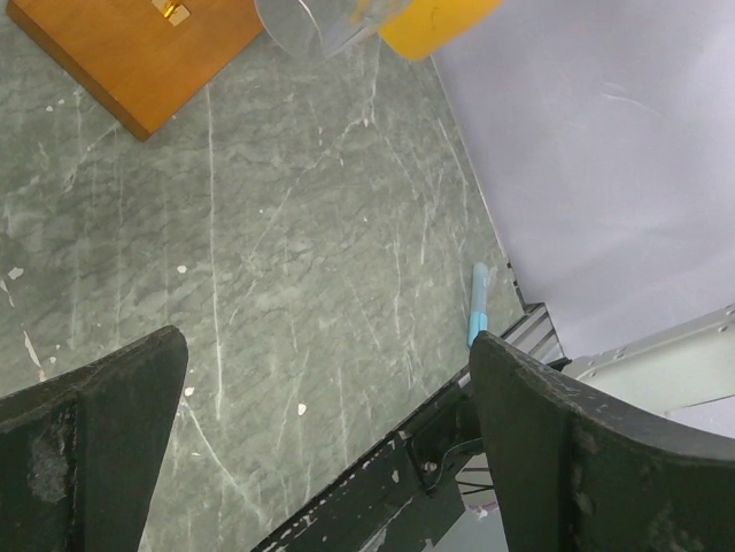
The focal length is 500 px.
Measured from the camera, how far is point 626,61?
0.614 m

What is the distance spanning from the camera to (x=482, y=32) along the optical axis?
2.341ft

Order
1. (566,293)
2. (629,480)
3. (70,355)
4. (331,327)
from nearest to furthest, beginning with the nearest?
(629,480), (70,355), (331,327), (566,293)

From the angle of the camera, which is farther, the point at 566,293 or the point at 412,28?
the point at 566,293

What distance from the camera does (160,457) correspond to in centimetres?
12.7

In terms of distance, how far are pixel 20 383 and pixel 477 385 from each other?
0.290 metres

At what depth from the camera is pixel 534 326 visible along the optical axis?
2.460 ft

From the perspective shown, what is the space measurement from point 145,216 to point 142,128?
2.62 inches

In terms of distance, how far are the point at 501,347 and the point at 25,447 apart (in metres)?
0.101

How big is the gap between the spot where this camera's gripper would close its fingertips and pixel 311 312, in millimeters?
318

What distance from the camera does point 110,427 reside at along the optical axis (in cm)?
10.0

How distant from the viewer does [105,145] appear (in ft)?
1.182

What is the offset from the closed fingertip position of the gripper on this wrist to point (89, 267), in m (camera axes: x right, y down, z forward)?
(-0.181, -0.024, 0.185)

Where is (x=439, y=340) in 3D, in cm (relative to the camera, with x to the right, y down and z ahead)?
(8.4, 7.7, 58.8)

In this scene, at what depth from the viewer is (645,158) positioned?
0.633 metres

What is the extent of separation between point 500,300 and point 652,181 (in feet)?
0.792

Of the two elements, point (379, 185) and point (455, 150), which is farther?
point (455, 150)

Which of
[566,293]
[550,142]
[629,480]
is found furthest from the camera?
[566,293]

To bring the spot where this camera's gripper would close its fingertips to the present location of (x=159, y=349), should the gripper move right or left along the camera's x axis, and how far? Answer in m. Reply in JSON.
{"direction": "left", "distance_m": 0.041}

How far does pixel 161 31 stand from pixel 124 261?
7.45 inches

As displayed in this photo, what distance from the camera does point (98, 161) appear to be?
1.162 feet

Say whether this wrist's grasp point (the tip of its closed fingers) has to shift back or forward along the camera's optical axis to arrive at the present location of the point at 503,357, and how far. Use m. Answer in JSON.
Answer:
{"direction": "back", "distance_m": 0.029}

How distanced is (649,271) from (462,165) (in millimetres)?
287

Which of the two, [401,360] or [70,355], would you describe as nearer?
[70,355]

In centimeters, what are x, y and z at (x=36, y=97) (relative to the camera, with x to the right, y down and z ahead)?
(-23.0, -12.4, 33.3)

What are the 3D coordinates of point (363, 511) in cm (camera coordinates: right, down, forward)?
(-0.4, 21.7, 45.5)

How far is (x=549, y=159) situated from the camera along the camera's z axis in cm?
70.9
